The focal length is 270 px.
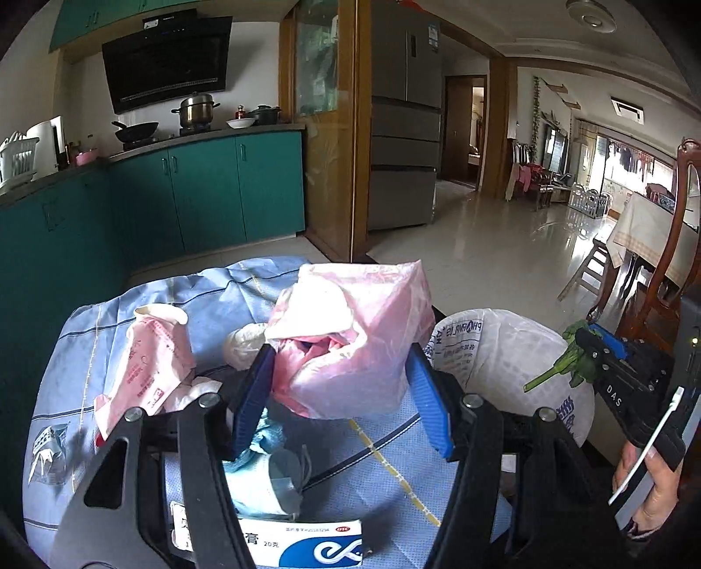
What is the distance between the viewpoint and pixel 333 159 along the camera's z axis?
1284mm

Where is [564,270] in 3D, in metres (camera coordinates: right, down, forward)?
(1.756, -0.087, 1.566)

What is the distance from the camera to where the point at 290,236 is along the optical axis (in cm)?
182.0

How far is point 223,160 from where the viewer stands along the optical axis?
4.457 feet

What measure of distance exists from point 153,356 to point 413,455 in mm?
243

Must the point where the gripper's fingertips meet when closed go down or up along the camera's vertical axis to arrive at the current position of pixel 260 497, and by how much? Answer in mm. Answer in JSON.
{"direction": "down", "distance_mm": 102}

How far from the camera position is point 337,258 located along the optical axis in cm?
151.8

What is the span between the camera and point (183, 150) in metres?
1.213

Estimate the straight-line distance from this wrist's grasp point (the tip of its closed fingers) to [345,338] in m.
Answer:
0.032

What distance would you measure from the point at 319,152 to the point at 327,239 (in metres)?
0.512

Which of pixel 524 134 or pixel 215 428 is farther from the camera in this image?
pixel 524 134

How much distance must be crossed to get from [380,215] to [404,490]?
6.020ft

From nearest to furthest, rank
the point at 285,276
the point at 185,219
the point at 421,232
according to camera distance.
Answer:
1. the point at 285,276
2. the point at 185,219
3. the point at 421,232

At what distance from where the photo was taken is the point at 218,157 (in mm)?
1335

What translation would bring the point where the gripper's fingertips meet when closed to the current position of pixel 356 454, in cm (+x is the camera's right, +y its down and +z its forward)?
(1.5, 11.9, 7.3)

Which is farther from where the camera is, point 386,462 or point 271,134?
point 271,134

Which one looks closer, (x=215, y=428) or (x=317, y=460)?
(x=215, y=428)

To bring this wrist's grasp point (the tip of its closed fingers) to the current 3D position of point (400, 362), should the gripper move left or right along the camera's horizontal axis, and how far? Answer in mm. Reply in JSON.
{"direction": "right", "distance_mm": 25}

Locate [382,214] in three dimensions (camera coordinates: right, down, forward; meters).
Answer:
(0.308, -0.477, 1.875)

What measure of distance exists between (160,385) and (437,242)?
192.0cm

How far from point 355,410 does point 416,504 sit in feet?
0.475

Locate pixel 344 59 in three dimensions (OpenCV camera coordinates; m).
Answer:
(0.023, -1.034, 0.940)

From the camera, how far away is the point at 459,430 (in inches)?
2.46

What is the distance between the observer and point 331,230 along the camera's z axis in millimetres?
1503

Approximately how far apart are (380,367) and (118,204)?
1.733 meters

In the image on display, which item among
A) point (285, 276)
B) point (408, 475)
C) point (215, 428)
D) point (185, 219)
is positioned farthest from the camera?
point (185, 219)

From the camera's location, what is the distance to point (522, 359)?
1.260 ft
